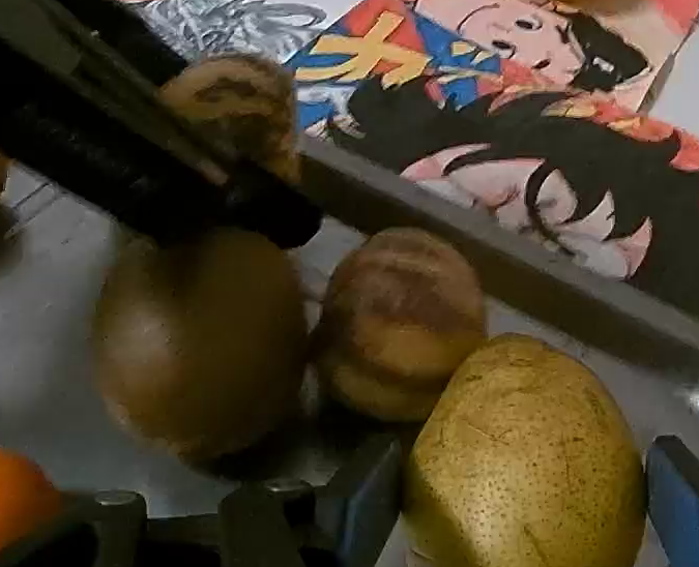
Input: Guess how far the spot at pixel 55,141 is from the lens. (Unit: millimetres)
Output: Roughly 140 millimetres
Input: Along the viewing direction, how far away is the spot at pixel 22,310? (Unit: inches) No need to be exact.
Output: Roughly 9 inches
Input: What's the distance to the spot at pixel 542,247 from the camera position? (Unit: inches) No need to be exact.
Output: Roughly 10 inches
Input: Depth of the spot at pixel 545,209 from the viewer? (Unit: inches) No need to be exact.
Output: Roughly 11 inches
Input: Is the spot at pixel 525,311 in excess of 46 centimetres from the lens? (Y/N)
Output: N
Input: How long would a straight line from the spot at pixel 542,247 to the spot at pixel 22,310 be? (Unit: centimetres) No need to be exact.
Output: Roughly 17 centimetres
